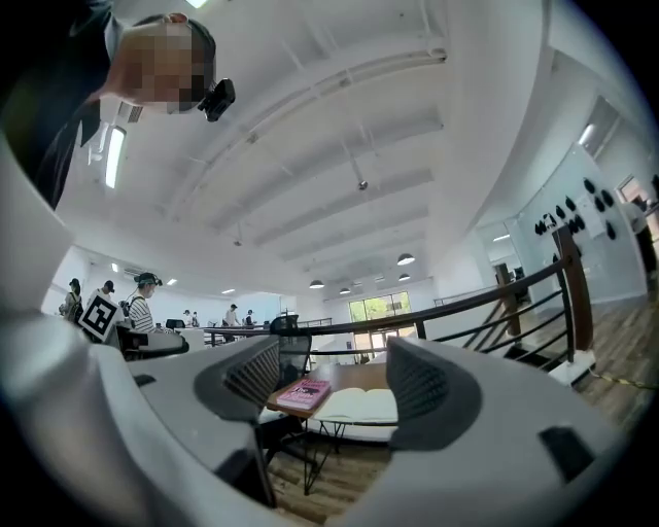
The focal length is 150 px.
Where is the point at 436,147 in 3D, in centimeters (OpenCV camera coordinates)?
(214.0, -226.2, 232.3)

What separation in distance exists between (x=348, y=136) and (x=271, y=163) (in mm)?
1424

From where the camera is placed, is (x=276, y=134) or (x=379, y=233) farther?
(x=379, y=233)

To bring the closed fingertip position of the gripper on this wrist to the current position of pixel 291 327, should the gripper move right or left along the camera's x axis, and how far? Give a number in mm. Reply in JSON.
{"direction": "left", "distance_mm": 300}

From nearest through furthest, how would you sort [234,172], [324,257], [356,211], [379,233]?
[234,172] < [356,211] < [379,233] < [324,257]

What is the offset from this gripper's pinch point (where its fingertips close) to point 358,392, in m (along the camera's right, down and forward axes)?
(0.133, 0.500, 0.424)

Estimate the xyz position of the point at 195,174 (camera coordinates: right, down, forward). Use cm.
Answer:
(-234.8, -152.5, 202.1)

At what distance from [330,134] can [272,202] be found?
2009 mm

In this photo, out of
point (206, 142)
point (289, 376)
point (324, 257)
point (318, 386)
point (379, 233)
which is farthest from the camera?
point (324, 257)

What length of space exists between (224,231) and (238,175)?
1790 millimetres

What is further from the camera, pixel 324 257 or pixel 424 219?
pixel 324 257

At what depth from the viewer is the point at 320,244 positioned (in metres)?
5.407

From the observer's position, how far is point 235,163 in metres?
2.226

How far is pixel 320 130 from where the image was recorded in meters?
2.011

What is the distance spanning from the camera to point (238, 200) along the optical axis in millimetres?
3073

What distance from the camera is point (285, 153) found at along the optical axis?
2.320m

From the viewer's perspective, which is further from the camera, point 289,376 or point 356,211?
point 356,211

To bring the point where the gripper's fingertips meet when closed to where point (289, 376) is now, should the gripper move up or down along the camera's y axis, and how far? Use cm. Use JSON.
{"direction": "down", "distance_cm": 82.2}

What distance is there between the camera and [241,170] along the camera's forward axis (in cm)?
240.4

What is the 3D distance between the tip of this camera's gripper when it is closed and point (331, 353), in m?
1.353

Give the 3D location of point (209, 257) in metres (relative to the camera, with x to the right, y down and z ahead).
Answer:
(-3.572, -0.095, 4.004)

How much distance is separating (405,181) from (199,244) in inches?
229.22

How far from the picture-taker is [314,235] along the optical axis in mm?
4995

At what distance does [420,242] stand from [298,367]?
6.099 m

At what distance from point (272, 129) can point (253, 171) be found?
1.010m

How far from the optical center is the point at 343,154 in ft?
7.984

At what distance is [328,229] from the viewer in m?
4.769
